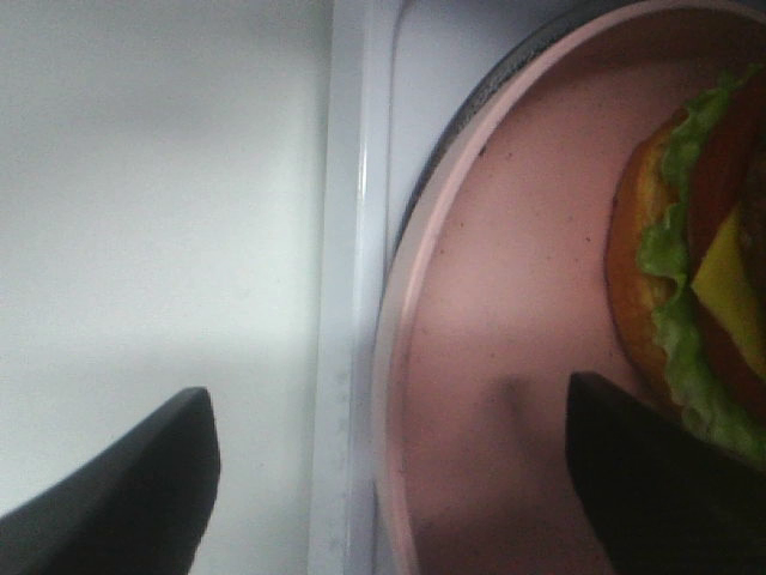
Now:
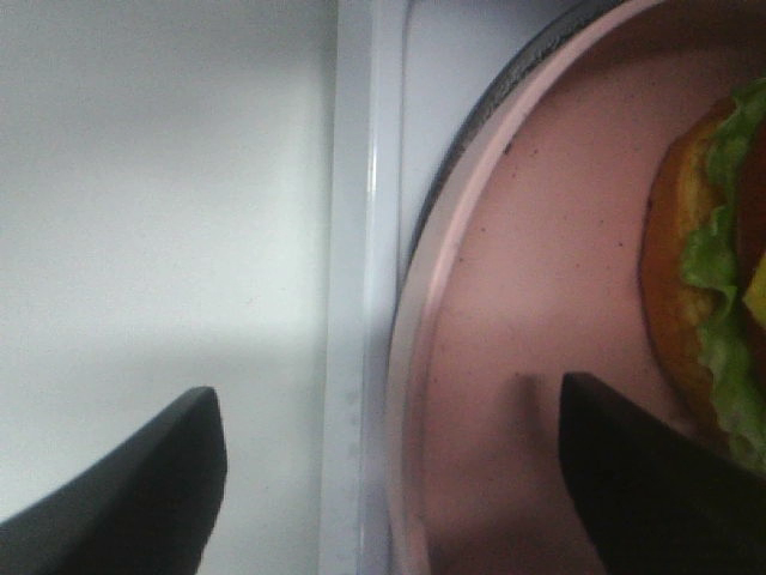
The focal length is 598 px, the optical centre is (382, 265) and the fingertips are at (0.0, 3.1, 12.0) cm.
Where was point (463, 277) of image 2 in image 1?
[444, 268]
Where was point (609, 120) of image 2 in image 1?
[578, 126]
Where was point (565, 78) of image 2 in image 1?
[537, 87]
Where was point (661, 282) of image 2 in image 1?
[622, 272]
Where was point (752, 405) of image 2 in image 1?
[702, 380]
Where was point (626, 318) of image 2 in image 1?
[593, 307]
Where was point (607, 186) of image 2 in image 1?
[576, 186]
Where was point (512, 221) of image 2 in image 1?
[489, 217]
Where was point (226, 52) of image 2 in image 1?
[226, 58]
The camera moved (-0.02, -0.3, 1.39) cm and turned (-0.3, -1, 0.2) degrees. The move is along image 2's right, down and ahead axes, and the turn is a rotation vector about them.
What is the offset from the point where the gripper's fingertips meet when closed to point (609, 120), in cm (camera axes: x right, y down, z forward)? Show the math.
Same point in image 1: (578, 126)
Lens distortion: small
Corrected for the turn = (578, 126) rotated by (0.3, 1, -0.2) degrees = (589, 121)
Parallax in x = 589 - 609 = -20 px
Pixels from centre = 589 - 382 = 207 px
Depth = (focal length × move right - pixels from centre × move ahead) / parallax = (598 × (-0.02) - 207 × 1.39) / (-20) = (-11.96 - 287.73) / (-20) = -299.69 / (-20) = 15.0 cm
Right of the camera = (x - centre x) × depth / focal length = (609 - 382) × 15.0 / 598 = 5.7 cm
Down from the camera = (y - centre y) × depth / focal length = (120 - 265) × 15.0 / 598 = -3.6 cm
Offset = (right, down, depth) - fingertips = (5.7, -3.6, 15.0) - (0.0, 3.1, 12.0) = (5.7, -6.7, 3.0) cm
Would the fingertips close on that exact spot? no
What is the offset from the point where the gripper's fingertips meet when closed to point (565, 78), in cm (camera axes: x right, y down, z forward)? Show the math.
Same point in image 1: (537, 87)
Lens distortion: small
Corrected for the turn = (537, 87) rotated by (0.3, 1, -0.2) degrees = (548, 82)
Parallax in x = 548 - 565 = -17 px
Pixels from centre = 548 - 382 = 166 px
Depth = (focal length × move right - pixels from centre × move ahead) / parallax = (598 × (-0.02) - 166 × 1.39) / (-17) = (-11.96 - 230.74) / (-17) = -242.7 / (-17) = 14.3 cm
Right of the camera = (x - centre x) × depth / focal length = (565 - 382) × 14.3 / 598 = 4.4 cm
Down from the camera = (y - centre y) × depth / focal length = (78 - 265) × 14.3 / 598 = -4.5 cm
Offset = (right, down, depth) - fingertips = (4.4, -4.5, 14.3) - (0.0, 3.1, 12.0) = (4.4, -7.6, 2.3) cm
Would the fingertips close on that exact spot? no
